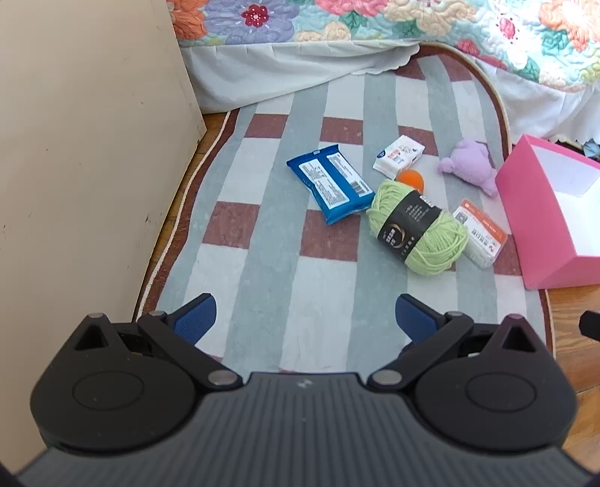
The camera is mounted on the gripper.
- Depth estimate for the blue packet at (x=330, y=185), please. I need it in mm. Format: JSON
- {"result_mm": 362}
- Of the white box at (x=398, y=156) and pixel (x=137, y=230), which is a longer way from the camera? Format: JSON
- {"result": "white box at (x=398, y=156)"}
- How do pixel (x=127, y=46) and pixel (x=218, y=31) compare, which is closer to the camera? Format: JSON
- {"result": "pixel (x=127, y=46)"}
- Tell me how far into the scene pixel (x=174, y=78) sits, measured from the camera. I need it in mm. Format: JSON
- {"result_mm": 335}
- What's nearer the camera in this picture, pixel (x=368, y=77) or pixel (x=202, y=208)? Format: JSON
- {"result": "pixel (x=202, y=208)"}
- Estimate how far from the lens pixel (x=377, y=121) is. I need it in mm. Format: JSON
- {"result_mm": 464}
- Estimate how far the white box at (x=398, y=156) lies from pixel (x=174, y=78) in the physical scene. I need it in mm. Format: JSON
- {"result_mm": 354}
